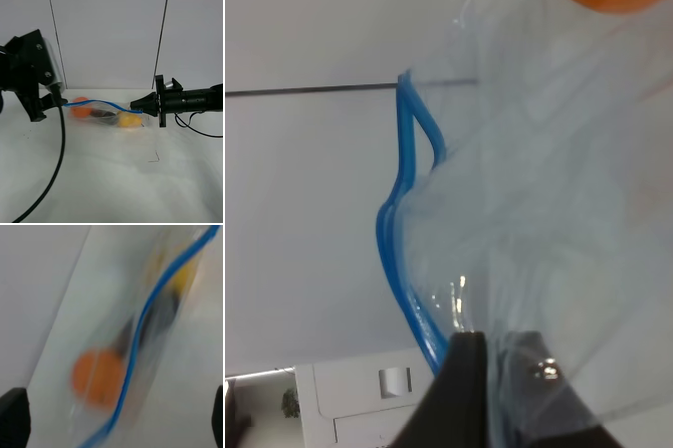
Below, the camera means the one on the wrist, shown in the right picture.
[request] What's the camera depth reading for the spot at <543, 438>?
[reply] approximately 0.076 meters
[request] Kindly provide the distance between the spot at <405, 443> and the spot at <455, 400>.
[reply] approximately 0.014 meters
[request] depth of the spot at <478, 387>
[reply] approximately 0.089 meters
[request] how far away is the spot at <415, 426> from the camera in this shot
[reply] approximately 0.080 meters
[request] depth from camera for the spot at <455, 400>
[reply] approximately 0.088 meters
